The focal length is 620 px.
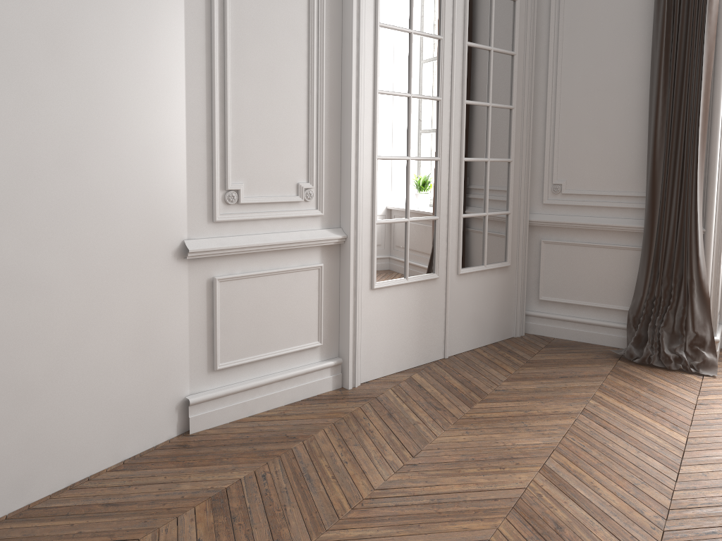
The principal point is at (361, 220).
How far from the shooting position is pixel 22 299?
6.59ft

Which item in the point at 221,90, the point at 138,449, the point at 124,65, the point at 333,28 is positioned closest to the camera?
the point at 124,65

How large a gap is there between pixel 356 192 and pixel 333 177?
13 cm

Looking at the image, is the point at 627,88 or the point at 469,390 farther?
the point at 627,88

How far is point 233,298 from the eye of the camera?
2736mm

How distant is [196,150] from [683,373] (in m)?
2.86

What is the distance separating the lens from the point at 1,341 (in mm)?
1961

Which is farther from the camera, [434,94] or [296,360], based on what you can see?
[434,94]

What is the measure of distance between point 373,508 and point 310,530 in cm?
24

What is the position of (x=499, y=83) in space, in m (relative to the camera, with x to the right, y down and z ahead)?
(0.85, -0.84, 3.84)

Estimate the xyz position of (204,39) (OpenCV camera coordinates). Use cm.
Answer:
(-64, -74, 256)

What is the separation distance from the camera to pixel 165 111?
2.45m

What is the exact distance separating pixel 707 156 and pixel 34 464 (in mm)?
3640

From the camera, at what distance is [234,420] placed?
2753 mm

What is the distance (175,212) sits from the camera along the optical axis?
8.25 ft

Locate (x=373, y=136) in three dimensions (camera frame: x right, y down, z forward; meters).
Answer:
(0.06, -0.42, 3.16)

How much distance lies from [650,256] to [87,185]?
122 inches

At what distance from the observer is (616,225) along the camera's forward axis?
387 centimetres

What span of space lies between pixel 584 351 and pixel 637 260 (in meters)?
0.65

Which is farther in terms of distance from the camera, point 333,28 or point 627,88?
point 627,88

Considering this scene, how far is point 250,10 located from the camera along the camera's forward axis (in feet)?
8.84

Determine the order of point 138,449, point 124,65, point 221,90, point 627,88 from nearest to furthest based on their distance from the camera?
point 124,65
point 138,449
point 221,90
point 627,88

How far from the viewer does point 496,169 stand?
3.88m
